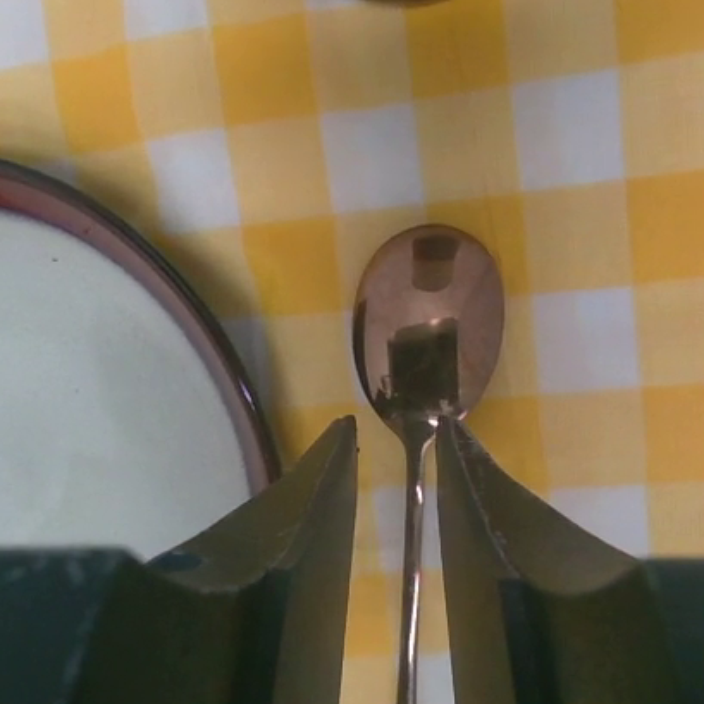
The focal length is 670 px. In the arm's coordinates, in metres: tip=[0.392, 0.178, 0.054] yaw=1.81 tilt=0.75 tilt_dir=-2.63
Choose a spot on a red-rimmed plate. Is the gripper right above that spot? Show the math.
Red-rimmed plate: pixel (49, 395)
Where the gripper would land: (417, 408)
Offset right in the image ≈ -0.115 m
Offset up in the image ≈ -0.004 m
Image right, in the arm's axes = (cos(yaw), sin(yaw)) = (cos(1.81), sin(1.81)) = (-0.237, 0.972)
Image up, in the arm's axes = (-sin(yaw), cos(yaw)) = (-0.972, -0.237)
Move = offset right * image right + offset up * image up = -0.115 * (-0.237, 0.972) + (-0.004) * (-0.972, -0.237) = (0.031, -0.111) m
Goal = tip + move = (0.392, 0.178) + (0.031, -0.111) = (0.423, 0.067) m
Distance to move = sqrt(0.031^2 + (-0.111)^2) = 0.115 m
Lined up (within 0.02 m)? 0.115 >= 0.02, so no
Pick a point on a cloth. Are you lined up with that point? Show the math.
Cloth: pixel (611, 111)
Where the gripper would land: (417, 408)
Offset right in the image ≈ 0.044 m
Offset up in the image ≈ 0.073 m
Image right, in the arm's axes = (cos(yaw), sin(yaw)) = (cos(1.81), sin(1.81)) = (-0.237, 0.972)
Image up, in the arm's axes = (-sin(yaw), cos(yaw)) = (-0.972, -0.237)
Move = offset right * image right + offset up * image up = 0.044 * (-0.237, 0.972) + 0.073 * (-0.972, -0.237) = (-0.081, 0.025) m
Goal = tip + move = (0.392, 0.178) + (-0.081, 0.025) = (0.311, 0.203) m
Distance to move = sqrt((-0.081)^2 + 0.025^2) = 0.085 m
Lined up (within 0.02 m)? 0.085 >= 0.02, so no
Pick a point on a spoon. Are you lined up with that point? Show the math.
Spoon: pixel (427, 308)
Where the gripper would land: (417, 408)
Offset right in the image ≈ 0.002 m
Offset up in the image ≈ 0.025 m
Image right, in the arm's axes = (cos(yaw), sin(yaw)) = (cos(1.81), sin(1.81)) = (-0.237, 0.972)
Image up, in the arm's axes = (-sin(yaw), cos(yaw)) = (-0.972, -0.237)
Move = offset right * image right + offset up * image up = 0.002 * (-0.237, 0.972) + 0.025 * (-0.972, -0.237) = (-0.025, -0.004) m
Goal = tip + move = (0.392, 0.178) + (-0.025, -0.004) = (0.367, 0.174) m
Distance to move = sqrt((-0.025)^2 + (-0.004)^2) = 0.025 m
Lined up (within 0.02 m)? 0.025 >= 0.02, so no
